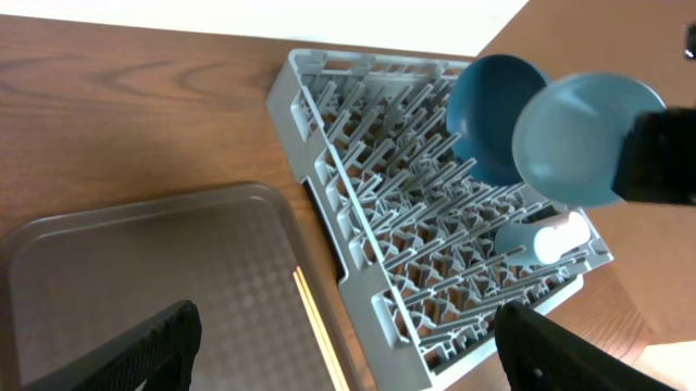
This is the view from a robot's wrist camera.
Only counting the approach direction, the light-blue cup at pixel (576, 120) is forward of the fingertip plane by 25.0 cm.
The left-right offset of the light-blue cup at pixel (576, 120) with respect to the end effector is 20.8 cm to the right.
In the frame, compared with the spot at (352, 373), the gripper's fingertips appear higher.
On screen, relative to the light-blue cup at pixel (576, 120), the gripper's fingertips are lower.
